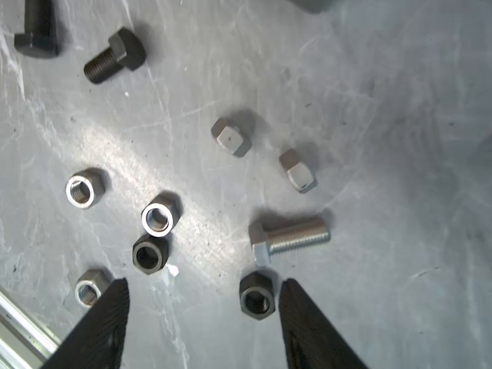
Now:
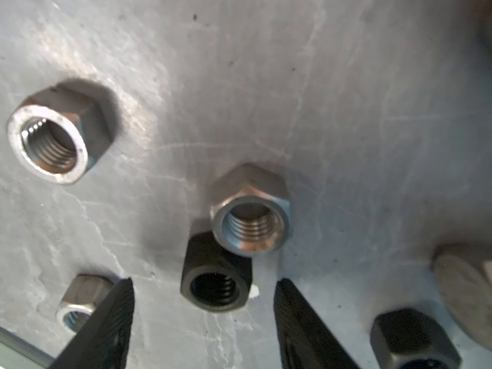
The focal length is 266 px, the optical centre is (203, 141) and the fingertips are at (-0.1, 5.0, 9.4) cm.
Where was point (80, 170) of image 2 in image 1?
[90, 200]
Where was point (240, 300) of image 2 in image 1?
[160, 264]
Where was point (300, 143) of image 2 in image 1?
[177, 183]
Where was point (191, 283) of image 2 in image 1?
[137, 255]
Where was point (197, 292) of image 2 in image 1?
[140, 261]
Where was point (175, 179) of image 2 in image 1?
[131, 207]
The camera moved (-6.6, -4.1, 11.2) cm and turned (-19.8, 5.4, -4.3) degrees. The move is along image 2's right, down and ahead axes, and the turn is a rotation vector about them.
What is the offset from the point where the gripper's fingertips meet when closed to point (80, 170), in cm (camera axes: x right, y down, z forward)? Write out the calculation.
Match in image 1: (90, 200)
Lens distortion: small, but non-square pixels can throw off triangulation
Depth by eye ≈ 7.6 cm
Right of the camera = (x − centre x) × depth ÷ focal length = (80 − 203) × 7.6 ÷ 266 = -3.5 cm
Down from the camera = (y − centre y) × depth ÷ focal length = (170 − 141) × 7.6 ÷ 266 = 0.8 cm
Offset = (right, down, depth) − fingertips = (-3.5, 0.8, 7.6) − (-0.1, 5.0, 9.4) = (-3.4, -4.2, -1.8) cm
Between the fingers? no
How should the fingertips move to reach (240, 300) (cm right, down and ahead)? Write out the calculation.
Match in image 1: (160, 264)
Lens distortion: small
With the camera's turn undone = (160, 264) rotated by (19.8, -5.4, 4.3) degrees = (133, 162)
Parallax in y = 162 − 300 = -138 px
Pixels from centre = 162 − 141 = 21 px
Depth = (focal length × move down − pixels from centre × move ahead) ÷ parallax = (266 × (-4.1) − 21 × 11.2) ÷ (-138) = (-1090.6 − 235.2) ÷ (-138) = -1325.8 ÷ (-138) = 9.6 cm
Right of the camera ≈ 1.3 cm
Down from the camera ≈ 5.4 cm
Offset = (right, down, depth) − fingertips = (1.3, 5.4, 9.6) − (-0.1, 5.0, 9.4) = (1.4, 0.4, 0.2) cm
Between the fingers? yes
